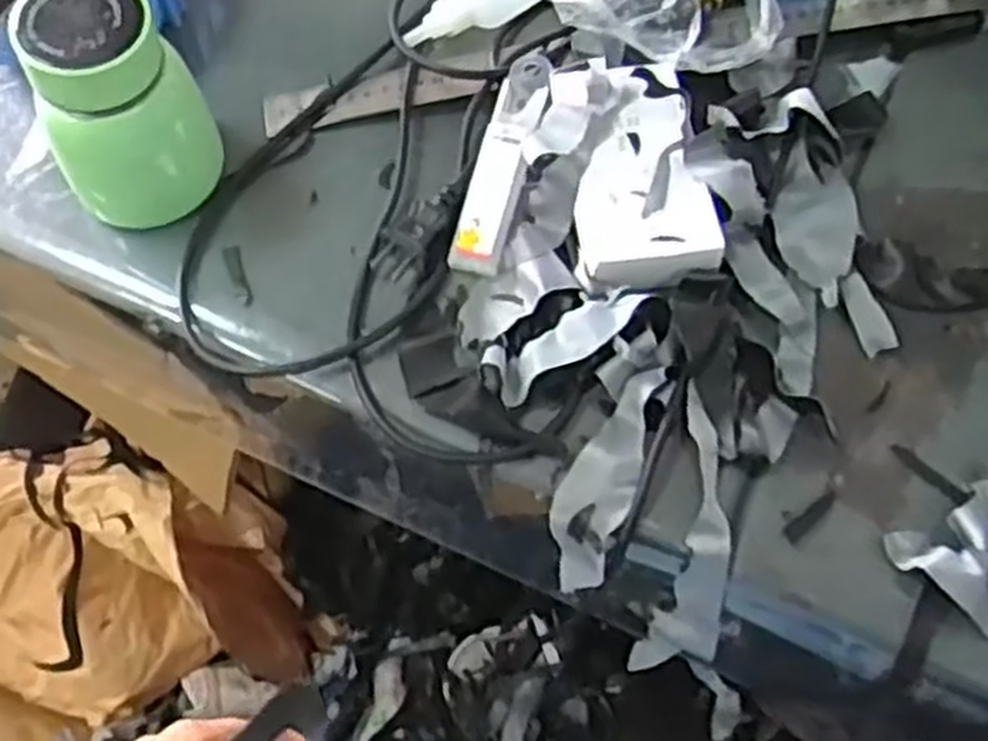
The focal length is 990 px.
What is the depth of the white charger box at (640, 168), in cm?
49.1
